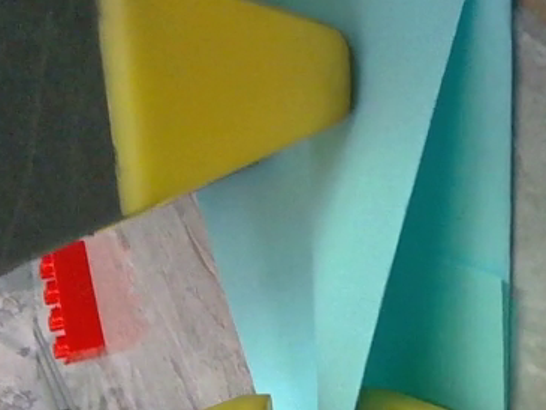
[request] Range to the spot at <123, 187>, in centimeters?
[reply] 8.3
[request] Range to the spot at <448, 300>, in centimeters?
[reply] 8.4
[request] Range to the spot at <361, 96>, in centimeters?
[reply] 9.3
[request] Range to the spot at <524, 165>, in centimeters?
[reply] 7.2
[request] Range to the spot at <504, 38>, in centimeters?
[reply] 7.1
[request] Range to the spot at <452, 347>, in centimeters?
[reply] 8.4
